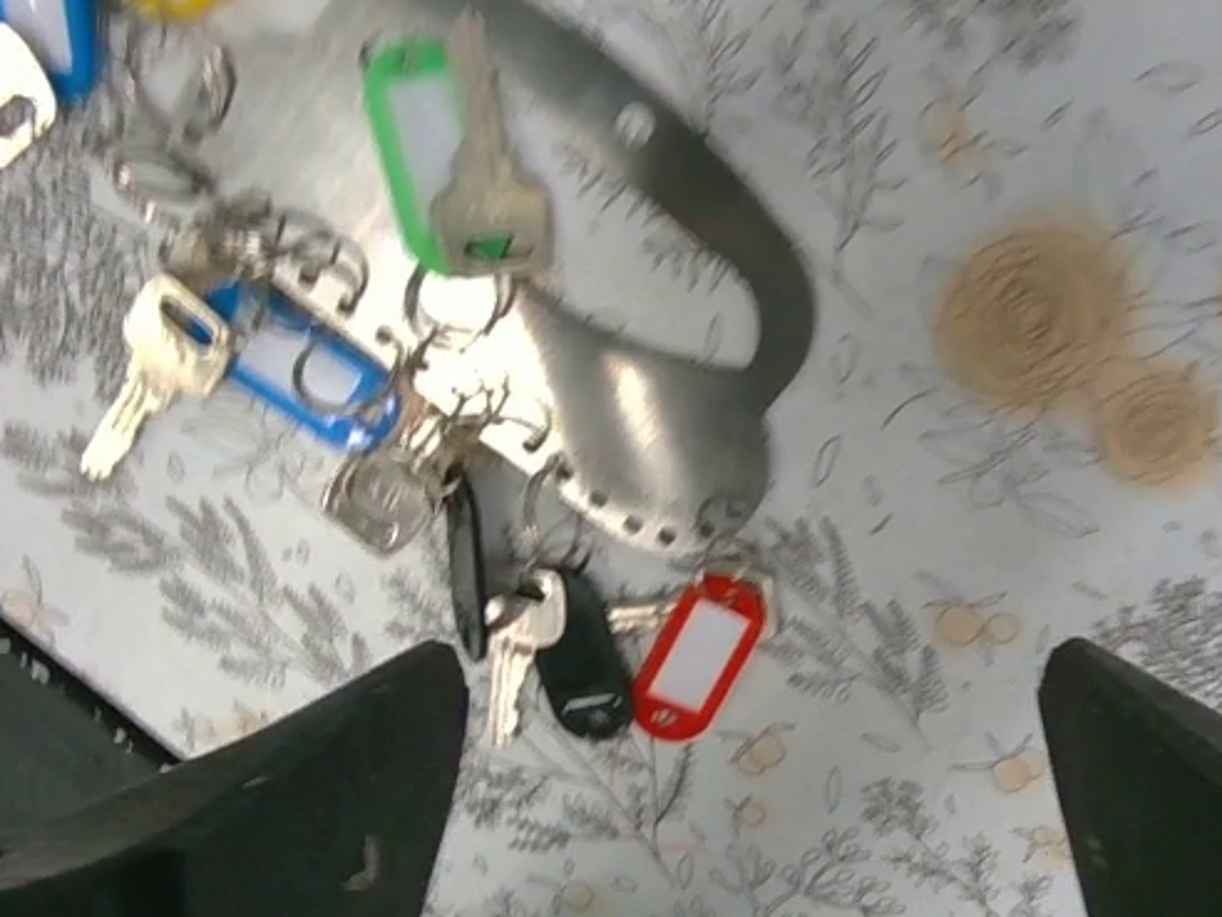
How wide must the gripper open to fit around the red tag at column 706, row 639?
0.022 m

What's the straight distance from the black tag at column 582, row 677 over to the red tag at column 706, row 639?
0.033 m

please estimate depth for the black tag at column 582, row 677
0.271 m

